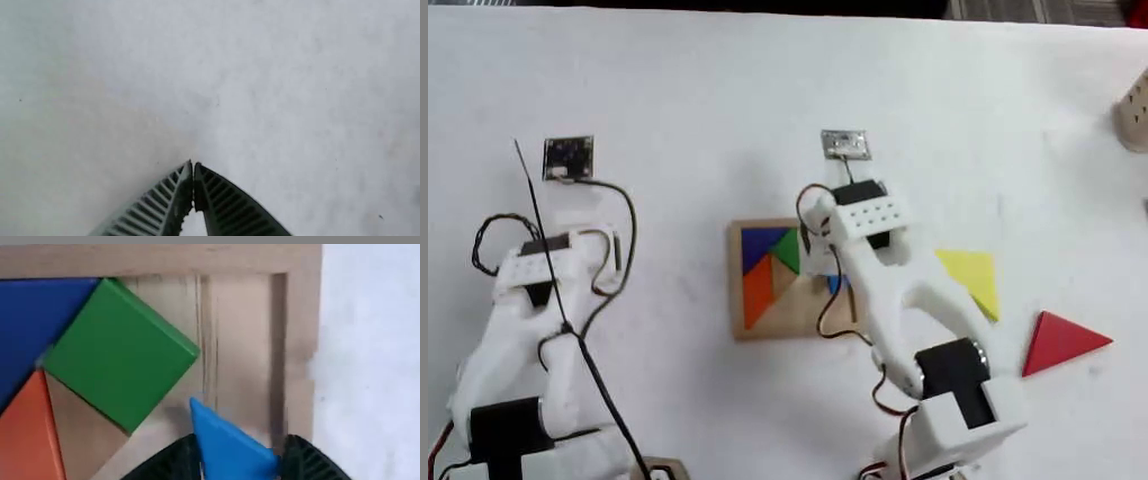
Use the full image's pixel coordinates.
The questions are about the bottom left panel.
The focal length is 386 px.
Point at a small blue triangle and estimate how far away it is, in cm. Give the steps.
Pixel: (231, 470)
Edges: (204, 474), (278, 460)
Apparent size = √((278 - 204)² + (474 - 460)²) = 75 px
Physical size ≈ 2.3 cm
Depth = focal length × physical size / apparent size = 386 × 2.3 / 75 = 11.8 cm
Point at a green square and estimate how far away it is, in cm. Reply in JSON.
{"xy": [120, 355], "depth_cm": 11.9}
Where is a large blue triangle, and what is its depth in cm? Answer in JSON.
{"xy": [3, 324], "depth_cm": 12.0}
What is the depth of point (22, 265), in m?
0.12
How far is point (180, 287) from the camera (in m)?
0.12
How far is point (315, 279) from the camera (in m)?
0.11
